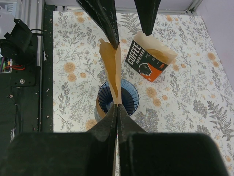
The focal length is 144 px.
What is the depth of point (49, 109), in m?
0.45
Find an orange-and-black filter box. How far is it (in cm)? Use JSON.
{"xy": [148, 56], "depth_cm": 43.4}
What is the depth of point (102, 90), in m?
0.34
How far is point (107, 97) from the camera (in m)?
0.37
